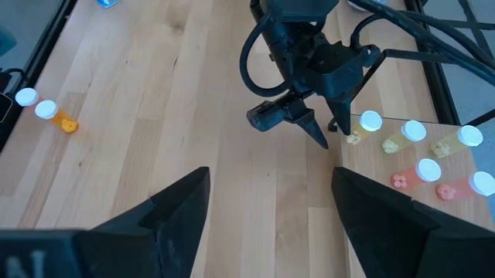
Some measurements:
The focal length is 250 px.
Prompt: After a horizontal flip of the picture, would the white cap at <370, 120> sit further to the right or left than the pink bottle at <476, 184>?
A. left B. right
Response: B.

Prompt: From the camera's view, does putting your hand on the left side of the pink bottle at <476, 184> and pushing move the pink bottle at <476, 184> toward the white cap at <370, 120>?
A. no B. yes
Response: A.

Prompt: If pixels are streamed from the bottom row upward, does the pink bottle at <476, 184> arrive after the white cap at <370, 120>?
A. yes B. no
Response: B.

